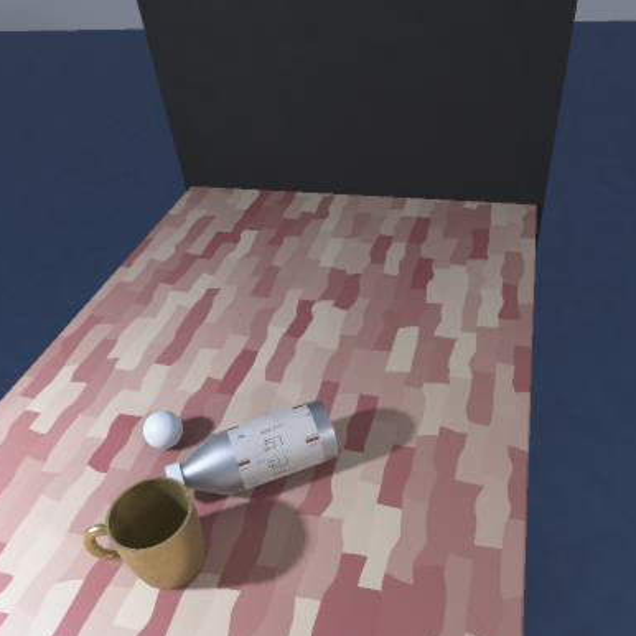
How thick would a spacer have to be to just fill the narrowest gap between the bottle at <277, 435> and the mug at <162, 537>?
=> 0.012 m
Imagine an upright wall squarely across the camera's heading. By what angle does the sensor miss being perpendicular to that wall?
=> 51 deg
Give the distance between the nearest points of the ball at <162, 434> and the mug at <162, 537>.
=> 0.084 m
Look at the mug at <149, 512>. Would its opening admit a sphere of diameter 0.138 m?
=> no
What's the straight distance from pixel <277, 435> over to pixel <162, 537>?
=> 0.139 m
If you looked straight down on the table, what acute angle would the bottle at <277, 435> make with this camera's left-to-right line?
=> 20 deg
